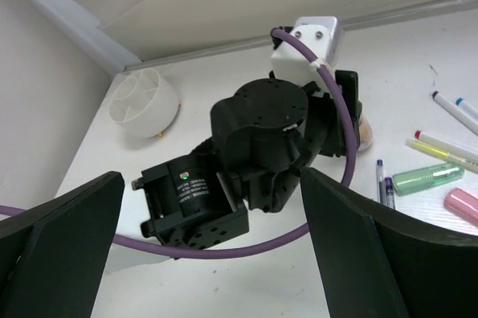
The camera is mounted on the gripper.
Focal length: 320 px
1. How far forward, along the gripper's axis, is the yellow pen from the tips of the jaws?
about 18.7 cm
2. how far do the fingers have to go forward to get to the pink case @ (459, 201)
about 10.3 cm
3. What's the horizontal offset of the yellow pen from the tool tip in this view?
29.4 cm right
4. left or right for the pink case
right
